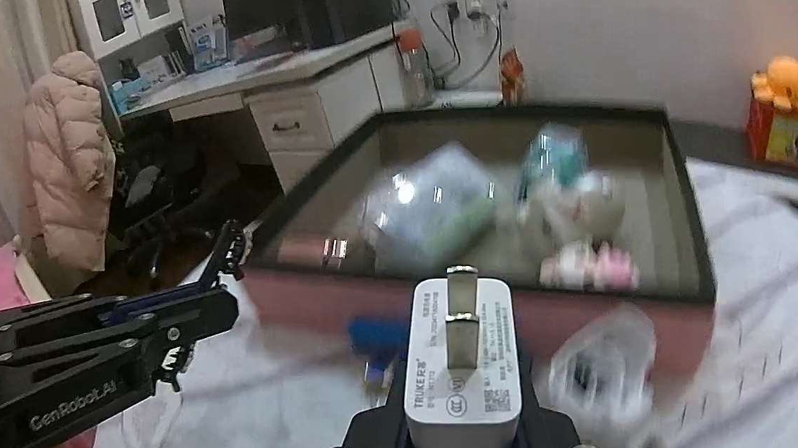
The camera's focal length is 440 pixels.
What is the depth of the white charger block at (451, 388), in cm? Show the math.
True size ≈ 2.3 cm
Endpoints: (405, 388), (520, 388)
Size in the image = 520 - 405 = 115 px
Depth = focal length · true size / size in the image = 440 · 2.3 / 115 = 8.8 cm
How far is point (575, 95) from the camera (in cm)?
127.3
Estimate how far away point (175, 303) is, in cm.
15.0
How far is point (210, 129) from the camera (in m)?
2.151
